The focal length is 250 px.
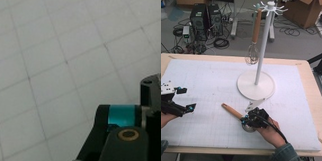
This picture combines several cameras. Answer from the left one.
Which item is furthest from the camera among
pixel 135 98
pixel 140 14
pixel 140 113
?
pixel 140 14

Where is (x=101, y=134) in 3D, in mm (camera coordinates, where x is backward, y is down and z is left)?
(-75, 16, -7)

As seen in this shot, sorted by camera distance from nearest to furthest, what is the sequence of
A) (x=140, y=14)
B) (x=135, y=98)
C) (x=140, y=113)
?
(x=140, y=113)
(x=135, y=98)
(x=140, y=14)

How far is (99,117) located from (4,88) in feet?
0.298

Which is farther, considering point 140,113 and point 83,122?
point 83,122

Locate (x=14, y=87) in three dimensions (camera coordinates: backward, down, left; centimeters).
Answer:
(-15.2, 0.4, 3.7)

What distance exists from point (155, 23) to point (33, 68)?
7.7 cm

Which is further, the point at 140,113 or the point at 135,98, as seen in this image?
the point at 135,98

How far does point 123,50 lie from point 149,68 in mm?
19

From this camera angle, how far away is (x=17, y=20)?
0.569 feet

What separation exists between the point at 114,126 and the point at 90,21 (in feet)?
0.307

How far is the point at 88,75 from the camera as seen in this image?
5.50 inches

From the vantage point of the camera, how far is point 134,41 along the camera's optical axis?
13.9 centimetres

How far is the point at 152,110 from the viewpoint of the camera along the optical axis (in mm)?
74

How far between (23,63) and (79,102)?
0.150 ft

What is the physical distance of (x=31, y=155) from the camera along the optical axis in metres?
0.132

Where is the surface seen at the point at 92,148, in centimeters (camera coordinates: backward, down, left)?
(-7.2, 2.0, -0.4)

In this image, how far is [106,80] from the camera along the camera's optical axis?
135mm

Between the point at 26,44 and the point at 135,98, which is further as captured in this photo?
the point at 26,44

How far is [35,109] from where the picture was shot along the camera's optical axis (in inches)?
5.58

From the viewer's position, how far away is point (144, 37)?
138 millimetres

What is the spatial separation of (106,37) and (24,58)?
0.051 metres

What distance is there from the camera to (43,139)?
0.133 meters
